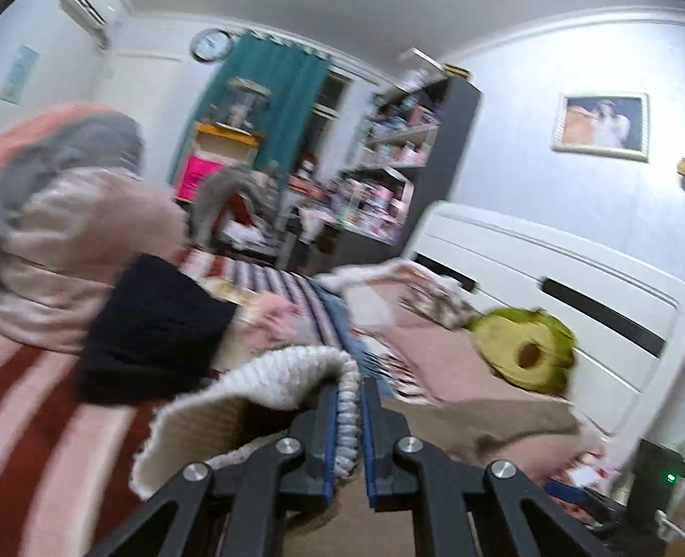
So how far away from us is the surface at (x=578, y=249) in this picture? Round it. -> 0.83 m
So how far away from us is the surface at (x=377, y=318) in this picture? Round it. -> 1.07 m
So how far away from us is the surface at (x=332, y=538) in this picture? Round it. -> 0.26 m
